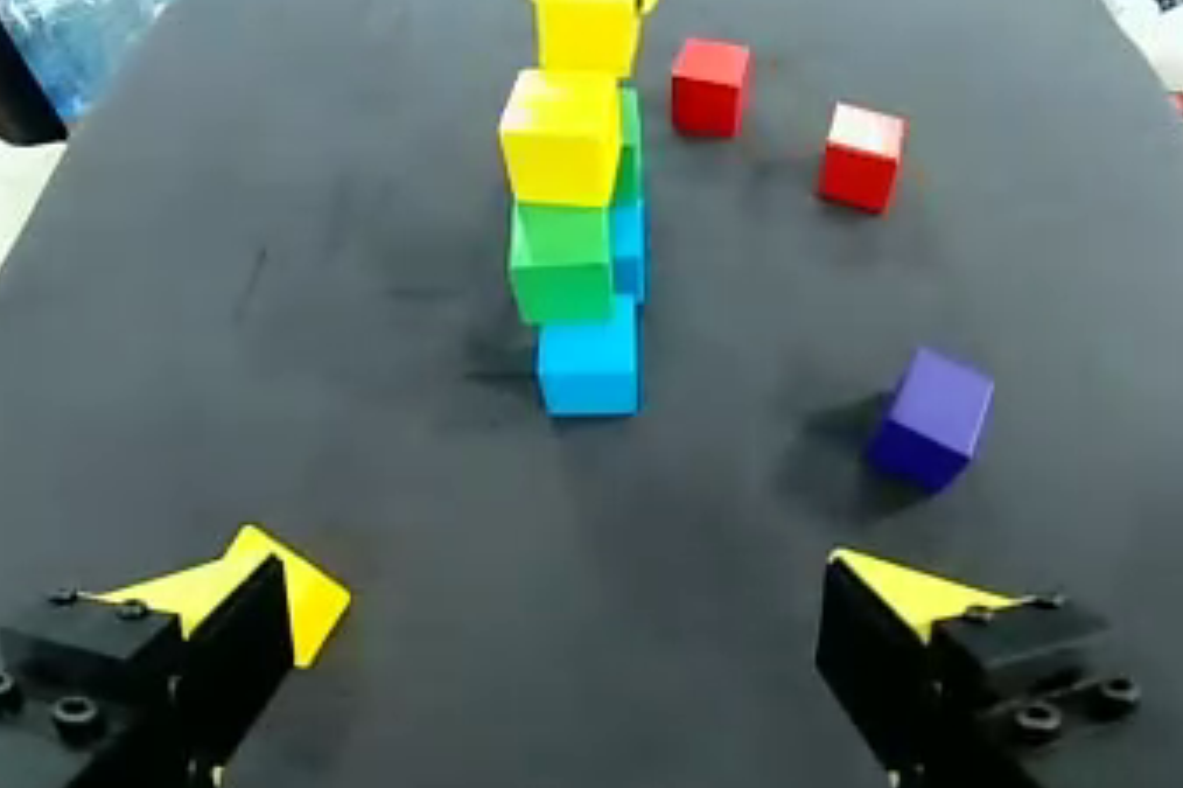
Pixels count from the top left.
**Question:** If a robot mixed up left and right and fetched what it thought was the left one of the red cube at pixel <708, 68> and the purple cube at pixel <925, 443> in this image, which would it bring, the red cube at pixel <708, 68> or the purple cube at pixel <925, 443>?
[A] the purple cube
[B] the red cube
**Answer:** A

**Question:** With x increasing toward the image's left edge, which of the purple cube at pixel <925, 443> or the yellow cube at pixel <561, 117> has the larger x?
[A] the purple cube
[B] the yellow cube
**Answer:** B

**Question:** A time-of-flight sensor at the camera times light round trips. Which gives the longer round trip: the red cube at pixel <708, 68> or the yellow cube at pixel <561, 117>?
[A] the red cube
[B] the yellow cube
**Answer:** A

